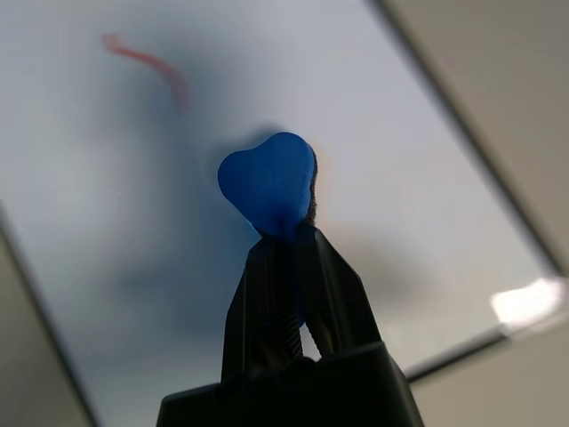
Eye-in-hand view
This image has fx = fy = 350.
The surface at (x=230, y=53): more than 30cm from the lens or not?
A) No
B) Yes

A)

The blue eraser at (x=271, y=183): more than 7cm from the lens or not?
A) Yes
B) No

A)

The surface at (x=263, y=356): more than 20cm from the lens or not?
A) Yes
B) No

B)

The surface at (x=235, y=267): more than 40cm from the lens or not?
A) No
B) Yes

A)

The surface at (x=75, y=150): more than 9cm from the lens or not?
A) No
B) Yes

B)

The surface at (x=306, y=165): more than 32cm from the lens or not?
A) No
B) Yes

A)

